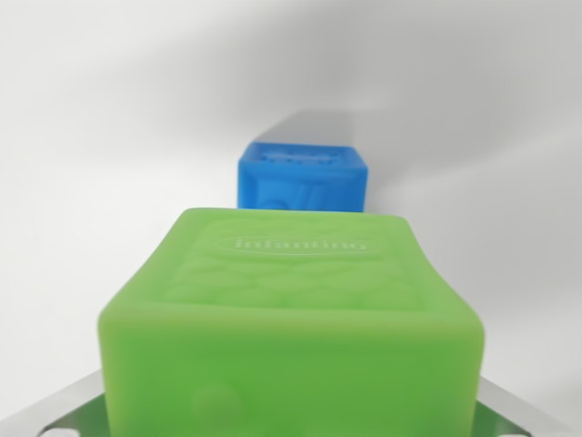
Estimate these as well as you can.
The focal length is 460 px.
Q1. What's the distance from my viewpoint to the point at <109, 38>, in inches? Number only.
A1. 8.7

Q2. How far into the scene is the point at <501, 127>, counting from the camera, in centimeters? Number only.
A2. 23.0

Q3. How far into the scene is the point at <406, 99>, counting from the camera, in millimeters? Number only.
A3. 227

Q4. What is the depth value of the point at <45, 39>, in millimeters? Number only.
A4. 221

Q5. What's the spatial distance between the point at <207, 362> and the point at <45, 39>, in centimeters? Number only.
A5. 21.6

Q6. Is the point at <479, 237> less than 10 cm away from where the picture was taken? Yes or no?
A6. No.

